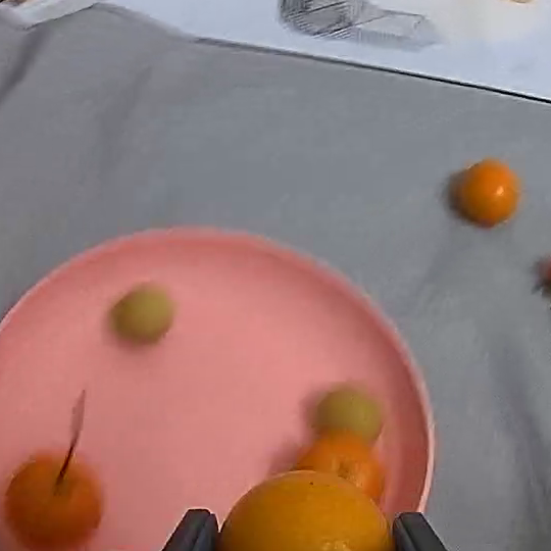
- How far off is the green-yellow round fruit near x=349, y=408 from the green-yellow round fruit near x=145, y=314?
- It comes to 10.2 centimeters.
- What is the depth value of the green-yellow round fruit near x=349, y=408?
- The camera is 32.9 centimeters from the green-yellow round fruit near x=349, y=408.
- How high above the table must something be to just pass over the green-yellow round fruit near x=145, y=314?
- It reaches 2.7 centimeters.
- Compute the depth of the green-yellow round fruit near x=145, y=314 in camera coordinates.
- 34.1 centimeters from the camera.
